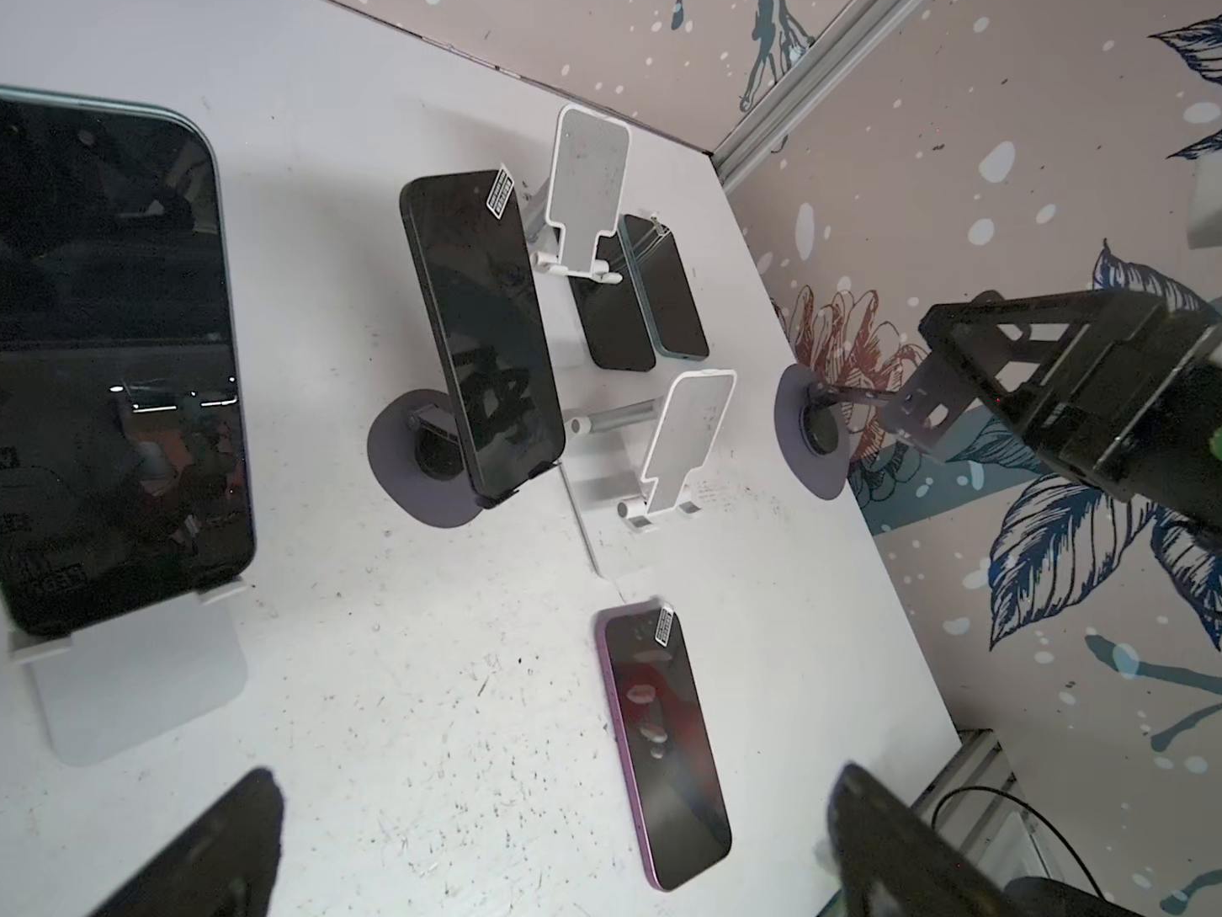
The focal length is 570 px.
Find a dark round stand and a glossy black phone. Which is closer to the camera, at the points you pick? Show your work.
Dark round stand: at (417, 466), depth ≈ 34.4 cm
Glossy black phone: at (36, 210), depth ≈ 13.6 cm
Compare the depths: 13.6 < 34.4
Closer to the camera: glossy black phone
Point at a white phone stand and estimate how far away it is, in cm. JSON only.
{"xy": [569, 214], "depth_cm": 38.2}
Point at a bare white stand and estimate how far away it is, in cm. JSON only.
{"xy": [137, 674], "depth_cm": 23.1}
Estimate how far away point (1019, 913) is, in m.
0.065
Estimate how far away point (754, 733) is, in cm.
41.9
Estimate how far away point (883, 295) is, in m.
0.664
